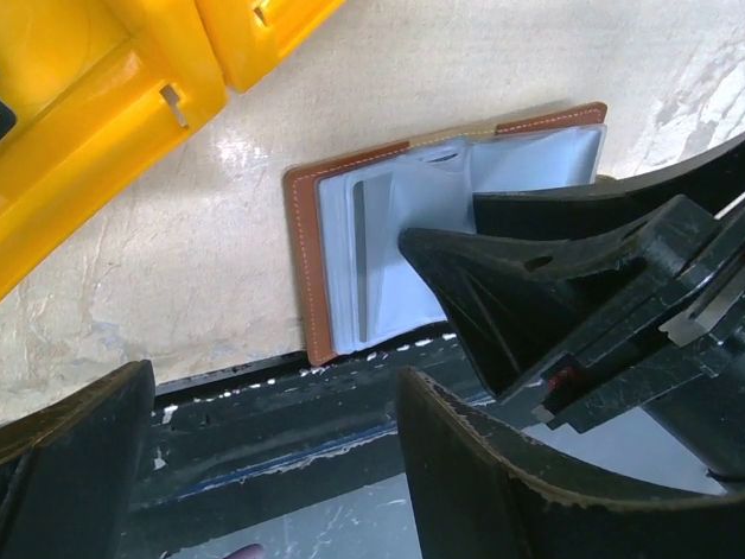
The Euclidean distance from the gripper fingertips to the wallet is 10.0 cm.
